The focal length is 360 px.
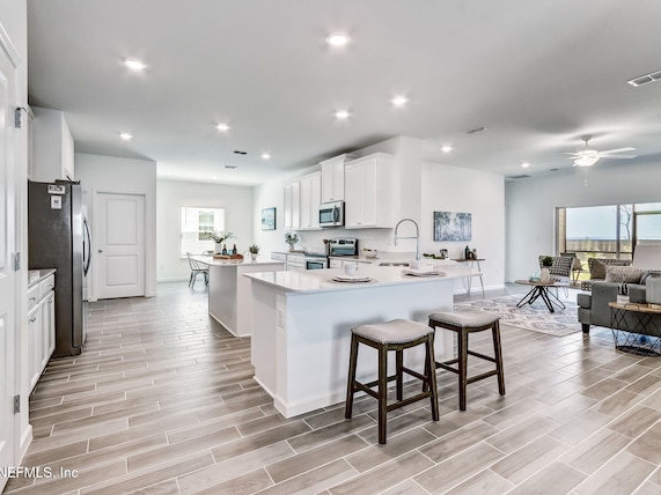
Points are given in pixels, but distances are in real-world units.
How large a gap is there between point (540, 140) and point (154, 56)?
5369 mm

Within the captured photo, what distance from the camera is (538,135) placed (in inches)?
210

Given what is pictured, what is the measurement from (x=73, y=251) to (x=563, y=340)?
532cm

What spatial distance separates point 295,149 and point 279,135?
34.1 inches

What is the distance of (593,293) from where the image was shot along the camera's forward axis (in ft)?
14.5

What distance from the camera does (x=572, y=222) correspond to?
8.55 metres

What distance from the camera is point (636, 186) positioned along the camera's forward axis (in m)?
7.35

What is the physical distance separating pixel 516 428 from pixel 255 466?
63.7 inches

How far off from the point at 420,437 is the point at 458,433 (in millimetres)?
253

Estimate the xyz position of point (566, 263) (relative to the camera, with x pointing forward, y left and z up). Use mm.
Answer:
(6886, -4431, -293)

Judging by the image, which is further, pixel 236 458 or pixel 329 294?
pixel 329 294

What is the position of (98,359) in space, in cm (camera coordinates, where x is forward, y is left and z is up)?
(341, 224, -108)

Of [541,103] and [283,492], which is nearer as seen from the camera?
[283,492]

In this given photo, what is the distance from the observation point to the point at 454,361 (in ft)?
9.12

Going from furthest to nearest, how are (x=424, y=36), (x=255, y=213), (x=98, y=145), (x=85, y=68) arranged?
(x=255, y=213) > (x=98, y=145) > (x=85, y=68) > (x=424, y=36)

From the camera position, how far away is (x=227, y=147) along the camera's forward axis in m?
6.02

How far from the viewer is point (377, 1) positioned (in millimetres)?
2296

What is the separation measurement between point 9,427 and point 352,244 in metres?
5.07

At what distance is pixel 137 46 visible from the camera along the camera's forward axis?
111 inches

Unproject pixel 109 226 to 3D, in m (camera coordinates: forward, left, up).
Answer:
(6.66, 4.17, 0.40)

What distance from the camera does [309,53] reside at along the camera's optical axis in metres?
2.94

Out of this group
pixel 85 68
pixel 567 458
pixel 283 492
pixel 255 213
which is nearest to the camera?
pixel 283 492

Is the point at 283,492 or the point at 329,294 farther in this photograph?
the point at 329,294
